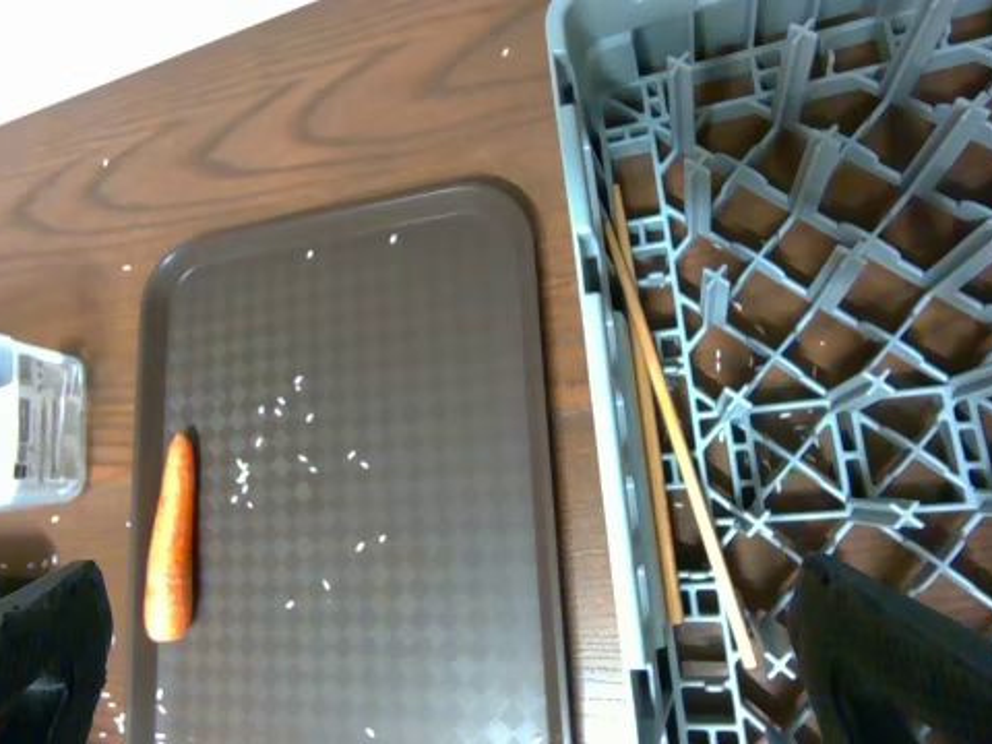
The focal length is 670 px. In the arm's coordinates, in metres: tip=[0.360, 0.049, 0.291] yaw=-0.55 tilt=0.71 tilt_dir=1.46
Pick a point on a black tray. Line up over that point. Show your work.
Black tray: pixel (370, 300)
Going straight down, the gripper lands at: (619, 544)
Gap right in the picture ≈ -0.166 m
Gap up in the picture ≈ 0.149 m
Picture right, in the arm's axes = (cos(yaw), sin(yaw)) = (cos(-0.55), sin(-0.55)) = (0.853, -0.523)
Picture up, in the arm's axes = (-sin(yaw), cos(yaw)) = (0.523, 0.853)
Move = gap right × picture right + gap up × picture up = -0.166 × (0.853, -0.523) + 0.149 × (0.523, 0.853) = (-0.064, 0.214) m
Target = tip + move = (0.360, 0.049) + (-0.064, 0.214) = (0.296, 0.263) m
Length of the move = √((-0.064)² + 0.214²) = 0.223 m
Already lined up (within 0.02 m)? 0.223 ≥ 0.02, so no
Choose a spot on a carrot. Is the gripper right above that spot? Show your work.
Carrot: pixel (170, 571)
Going straight down, the gripper lands at: (619, 544)
Gap right in the picture ≈ -0.300 m
Gap up in the picture ≈ -0.029 m
Picture right, in the arm's axes = (cos(yaw), sin(yaw)) = (cos(-0.55), sin(-0.55)) = (0.853, -0.523)
Picture up, in the arm's axes = (-sin(yaw), cos(yaw)) = (0.523, 0.853)
Move = gap right × picture right + gap up × picture up = -0.300 × (0.853, -0.523) + (-0.029) × (0.523, 0.853) = (-0.271, 0.132) m
Target = tip + move = (0.360, 0.049) + (-0.271, 0.132) = (0.089, 0.181) m
Length of the move = √((-0.271)² + 0.132²) = 0.301 m
Lined up (within 0.02 m)? 0.301 ≥ 0.02, so no
